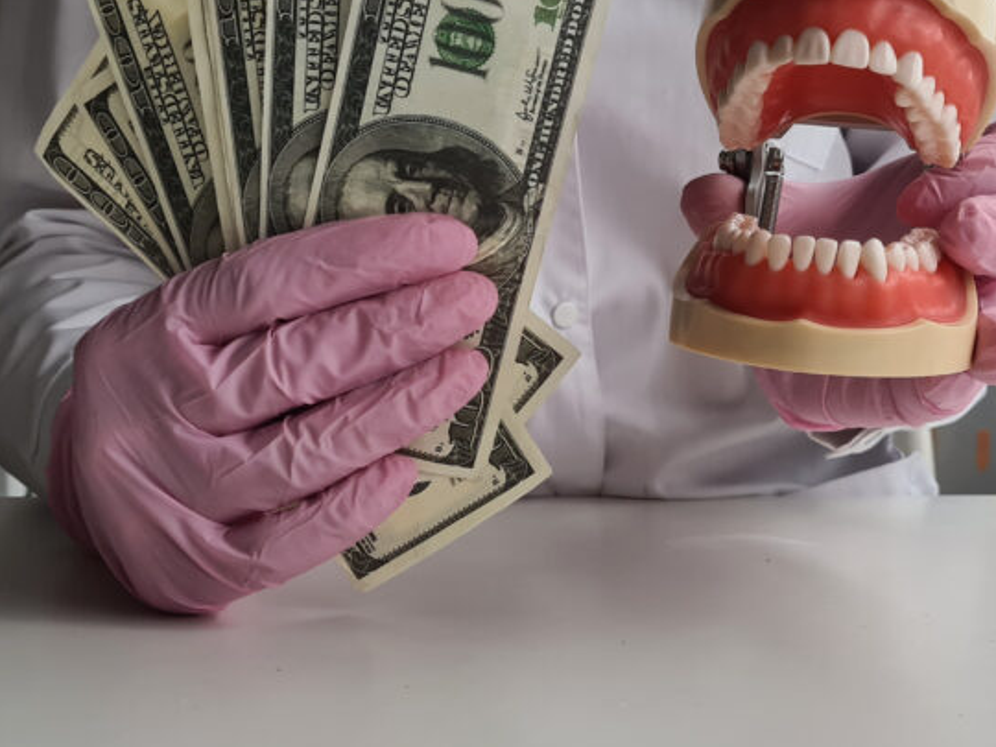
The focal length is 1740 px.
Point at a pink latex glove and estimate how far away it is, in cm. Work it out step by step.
Position in the image: (264, 406)
Edges: (82, 543), (474, 248)
Size in the image = sqrt((474 - 82)^2 + (543 - 248)^2) = 491 px
Physical size ≈ 12.7 cm
Depth = focal length * physical size / size in the image = 1740 * 12.7 / 491 = 45.0 cm
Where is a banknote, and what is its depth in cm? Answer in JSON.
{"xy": [471, 82], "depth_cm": 45.8}
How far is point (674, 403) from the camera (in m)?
0.652
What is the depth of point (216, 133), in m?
0.455
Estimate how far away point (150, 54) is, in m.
0.462
